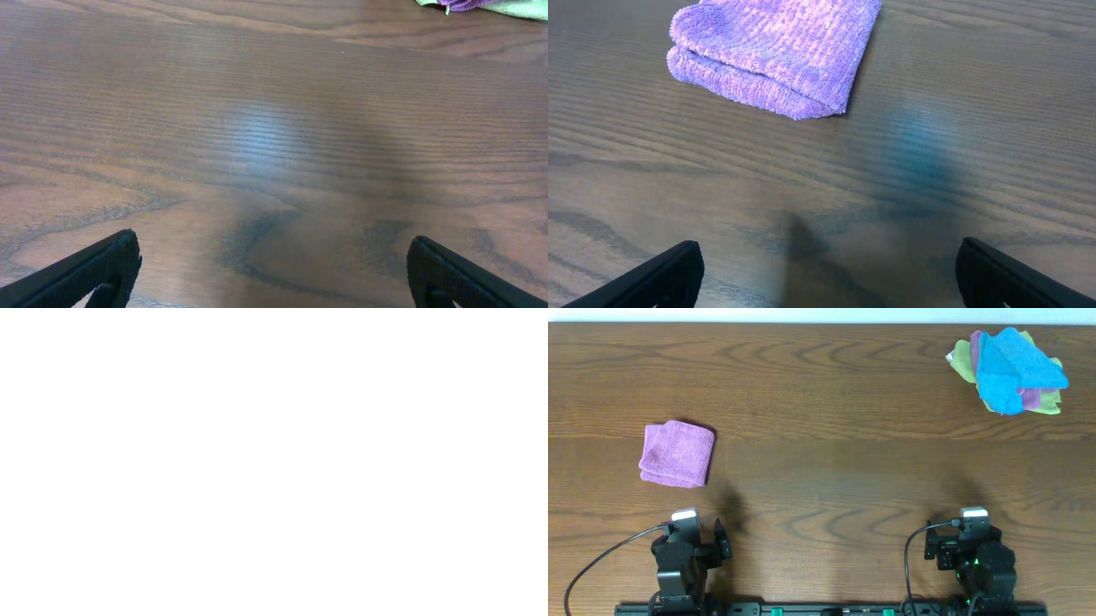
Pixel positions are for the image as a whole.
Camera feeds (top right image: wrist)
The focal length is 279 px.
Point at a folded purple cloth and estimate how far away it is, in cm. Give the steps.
Pixel: (776, 52)
Endpoints: (667, 59), (860, 59)
Span in the image = 860 - 667 = 193 px
Real span ~ 15.3 cm
Depth = focal length * real span / span in the image = 279 * 15.3 / 193 = 22.1 cm
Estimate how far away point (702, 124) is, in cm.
22.0
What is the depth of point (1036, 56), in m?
0.236
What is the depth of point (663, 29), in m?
0.276
